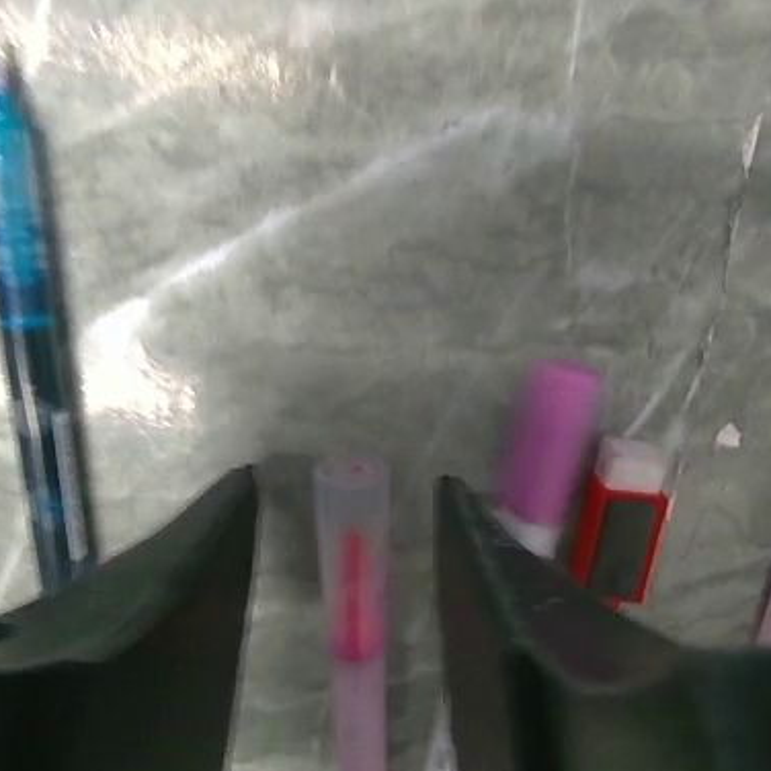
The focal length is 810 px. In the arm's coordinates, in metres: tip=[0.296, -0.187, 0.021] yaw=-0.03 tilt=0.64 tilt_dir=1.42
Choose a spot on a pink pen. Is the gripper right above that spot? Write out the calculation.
Pink pen: pixel (349, 618)
Going straight down, the gripper lands at: (348, 486)
Error right in the image ≈ 0.001 m
Error up in the image ≈ -0.029 m
Image right, in the arm's axes = (cos(yaw), sin(yaw)) = (cos(-0.03), sin(-0.03)) = (1.000, -0.030)
Image up, in the arm's axes = (-sin(yaw), cos(yaw)) = (0.030, 1.000)
Move = error right × image right + error up × image up = 0.001 × (1.000, -0.030) + (-0.029) × (0.030, 1.000) = (0.000, -0.029) m
New position = tip + move = (0.296, -0.187) + (0.000, -0.029) = (0.296, -0.216) m
Length of the move = √(0.000² + (-0.029)²) = 0.029 m
Lined up (within 0.02 m)? 0.029 ≥ 0.02, so no
